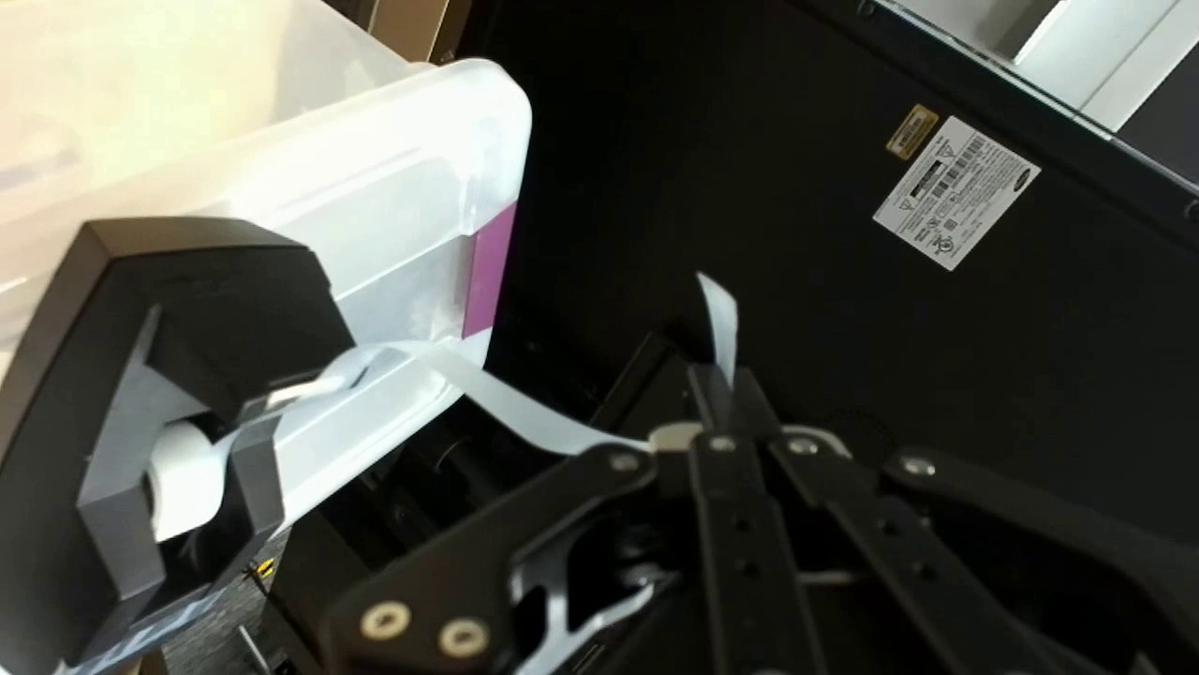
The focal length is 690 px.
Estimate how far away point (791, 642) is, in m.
0.073
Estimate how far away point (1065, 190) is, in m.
0.476
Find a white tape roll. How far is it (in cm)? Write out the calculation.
Position in the image: (185, 472)
Opposite edges: (149, 479), (223, 487)
Span in pixels = sqrt((223 - 149)**2 + (487 - 479)**2) = 74 px
True span ~ 2.2 cm
Depth = focal length * true span / span in pixels = 690 * 2.2 / 74 = 20.5 cm
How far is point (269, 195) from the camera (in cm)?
22.9
